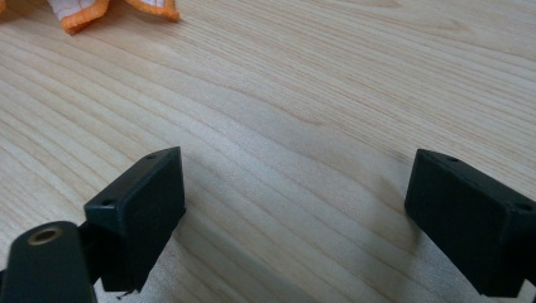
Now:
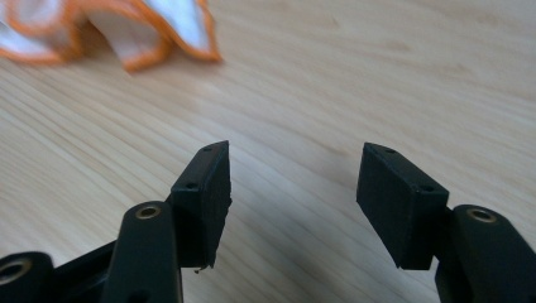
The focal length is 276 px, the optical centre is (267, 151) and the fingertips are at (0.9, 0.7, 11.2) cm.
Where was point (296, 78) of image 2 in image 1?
[265, 38]
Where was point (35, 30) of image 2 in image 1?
out of view
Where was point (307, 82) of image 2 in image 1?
[278, 43]
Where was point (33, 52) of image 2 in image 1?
out of view
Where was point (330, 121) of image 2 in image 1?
[303, 87]
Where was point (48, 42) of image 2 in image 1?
out of view
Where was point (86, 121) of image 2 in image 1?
[14, 90]
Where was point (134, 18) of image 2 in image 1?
out of view
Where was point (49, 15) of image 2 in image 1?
out of view
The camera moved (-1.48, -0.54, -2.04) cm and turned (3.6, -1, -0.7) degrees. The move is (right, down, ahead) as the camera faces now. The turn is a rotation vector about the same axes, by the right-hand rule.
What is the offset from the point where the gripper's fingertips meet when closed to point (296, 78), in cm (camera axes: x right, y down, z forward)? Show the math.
Same point in image 1: (265, 38)
Lens distortion: small
Without the rotation = (265, 38) rotated by (-3.6, 1, 0.7) degrees = (271, 58)
Shift in x = 271 - 296 = -25 px
Pixels from centre = 271 - 267 = 4 px
Depth = (focal length · move right - pixels from centre · move ahead) / shift = (276 · (-1.48) - 4 · (-2.04)) / (-25) = (-408.48 - (-8.16)) / (-25) = -400.32 / (-25) = 16.0 cm
Right of the camera = (x - centre x) · depth / focal length = (296 - 267) · 16.0 / 276 = 1.7 cm
Down from the camera = (y - centre y) · depth / focal length = (78 - 151) · 16.0 / 276 = -4.2 cm
Offset = (right, down, depth) - fingertips = (1.7, -4.2, 16.0) - (0.9, 0.7, 11.2) = (0.8, -4.9, 4.8) cm
Would the fingertips close on that exact spot? no
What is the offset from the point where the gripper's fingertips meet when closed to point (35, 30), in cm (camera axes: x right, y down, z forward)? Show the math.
Same point in image 1: out of view, so can't triangulate
Depth ≈ 15.4 cm
Right of the camera ≈ -13.1 cm
Down from the camera ≈ -6.8 cm
Offset = (right, down, depth) - fingertips = (-13.1, -6.8, 15.4) - (0.9, 0.7, 11.2) = (-14.0, -7.5, 4.2) cm
Would the fingertips close on that exact spot? no
